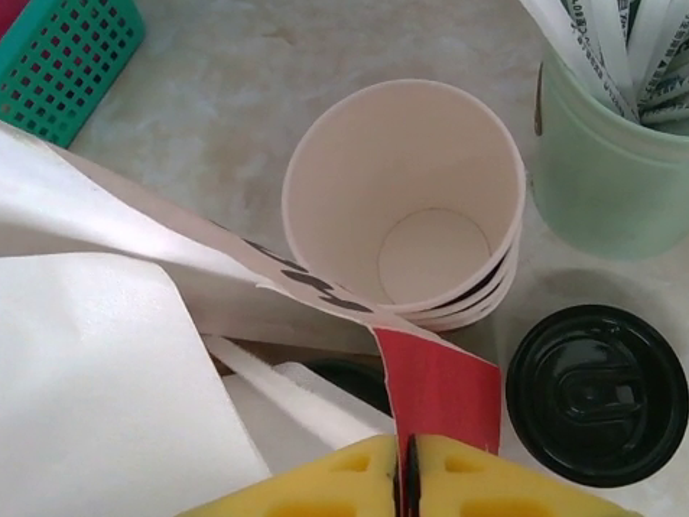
Measured only along the gripper's pointing direction, how far away from the fingertips is the mint-green cup? 15.4 cm.
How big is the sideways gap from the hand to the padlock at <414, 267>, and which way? I can't spot any padlock.
